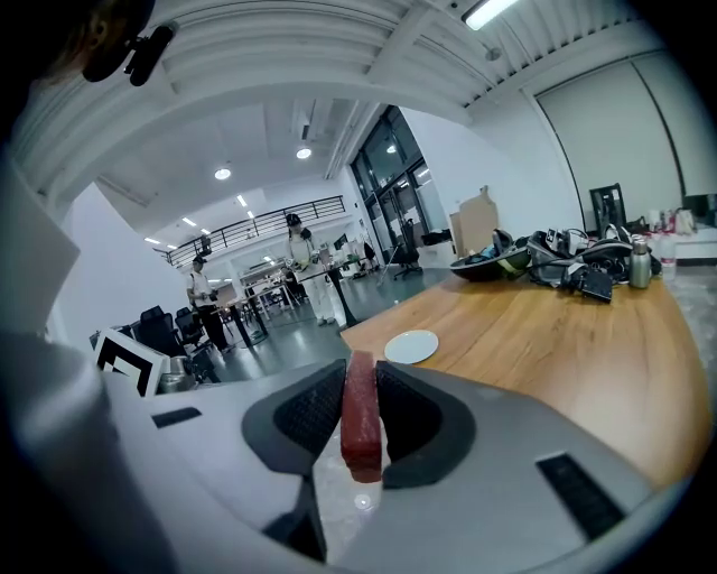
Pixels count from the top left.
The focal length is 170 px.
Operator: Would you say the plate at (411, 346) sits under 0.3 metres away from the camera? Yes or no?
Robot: no
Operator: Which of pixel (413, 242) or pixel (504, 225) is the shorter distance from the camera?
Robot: Should be pixel (504, 225).
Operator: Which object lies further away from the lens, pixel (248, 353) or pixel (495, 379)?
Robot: Pixel (248, 353) lies farther out.
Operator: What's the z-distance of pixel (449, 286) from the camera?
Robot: Somewhere near 0.8 metres.
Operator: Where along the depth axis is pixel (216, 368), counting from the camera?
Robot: It's roughly 2.0 metres from the lens.
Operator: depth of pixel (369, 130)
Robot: 4.3 metres.
